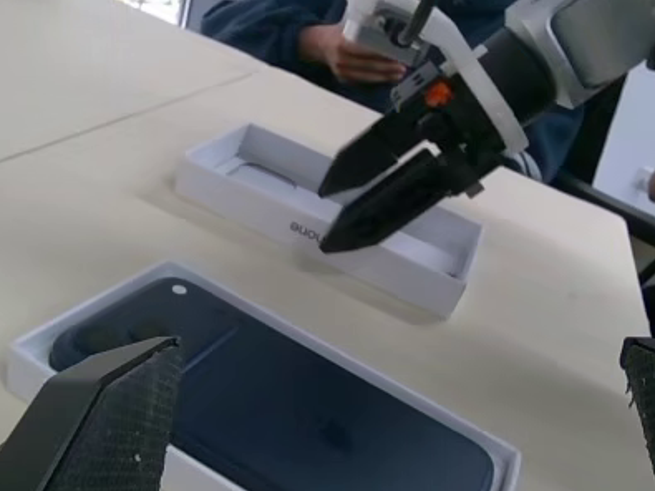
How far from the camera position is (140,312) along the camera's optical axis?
0.26 m

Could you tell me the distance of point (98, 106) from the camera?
0.47 metres

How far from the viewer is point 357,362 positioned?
0.28 metres

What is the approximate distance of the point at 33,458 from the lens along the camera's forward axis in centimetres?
6.4

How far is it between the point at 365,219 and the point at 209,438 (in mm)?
167

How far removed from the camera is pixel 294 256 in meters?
0.37

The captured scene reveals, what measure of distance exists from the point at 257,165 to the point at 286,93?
0.20 meters

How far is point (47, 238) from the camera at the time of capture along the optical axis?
315 mm

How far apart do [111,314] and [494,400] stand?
18.2 cm

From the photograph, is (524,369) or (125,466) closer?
(125,466)

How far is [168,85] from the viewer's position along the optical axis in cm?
54.8

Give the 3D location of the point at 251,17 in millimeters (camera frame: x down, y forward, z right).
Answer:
(-351, 1040, -117)

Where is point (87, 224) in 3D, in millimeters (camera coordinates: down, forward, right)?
(-10, 336, -122)

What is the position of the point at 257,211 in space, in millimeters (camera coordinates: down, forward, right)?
(-19, 378, -40)

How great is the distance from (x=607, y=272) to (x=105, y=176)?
1.209ft

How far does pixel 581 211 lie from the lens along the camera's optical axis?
1.986ft

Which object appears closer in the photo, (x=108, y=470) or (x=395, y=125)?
(x=108, y=470)

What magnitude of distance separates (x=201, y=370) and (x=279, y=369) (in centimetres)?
3.2

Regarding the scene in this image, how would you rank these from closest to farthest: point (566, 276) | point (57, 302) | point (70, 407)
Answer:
point (70, 407), point (57, 302), point (566, 276)

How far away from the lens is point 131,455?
0.08m

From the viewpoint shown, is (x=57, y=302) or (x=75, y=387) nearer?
(x=75, y=387)

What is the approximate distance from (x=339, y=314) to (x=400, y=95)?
0.12 meters

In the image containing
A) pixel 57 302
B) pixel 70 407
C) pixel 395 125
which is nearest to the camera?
pixel 70 407
